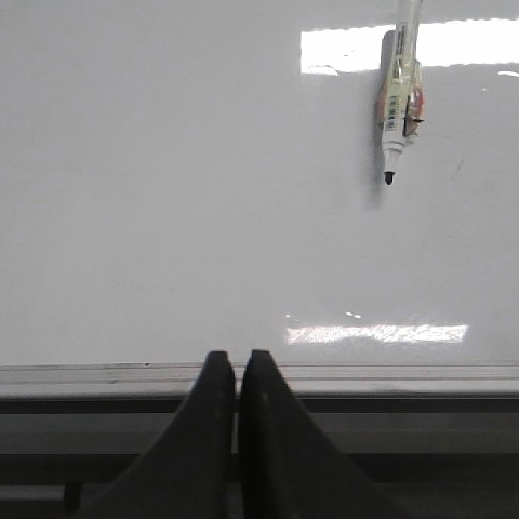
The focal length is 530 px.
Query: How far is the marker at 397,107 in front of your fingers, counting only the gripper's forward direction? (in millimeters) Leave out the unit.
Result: 248
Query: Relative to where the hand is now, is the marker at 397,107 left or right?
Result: right
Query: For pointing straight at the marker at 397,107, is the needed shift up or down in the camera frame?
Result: up
